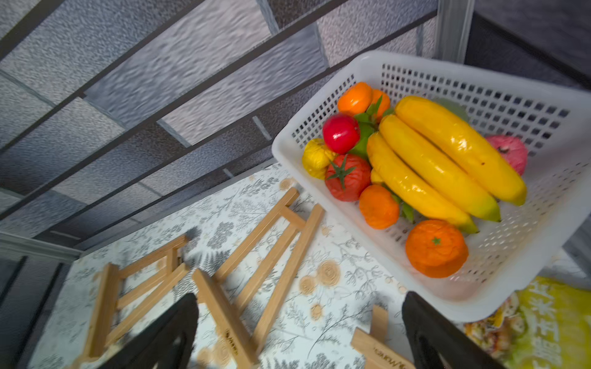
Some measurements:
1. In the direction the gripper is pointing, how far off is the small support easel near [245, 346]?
0.105 m
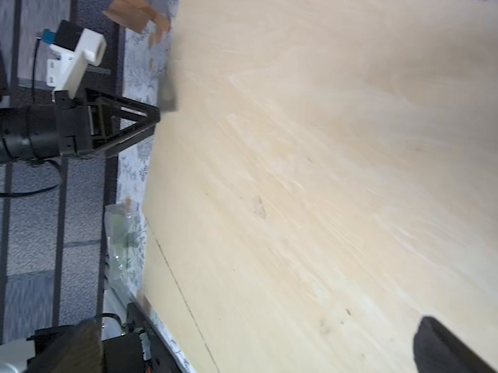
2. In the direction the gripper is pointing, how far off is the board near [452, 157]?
0.069 m
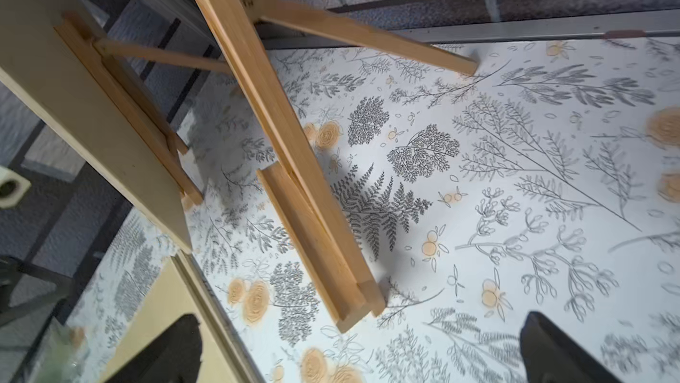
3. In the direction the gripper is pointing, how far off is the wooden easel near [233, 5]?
0.100 m
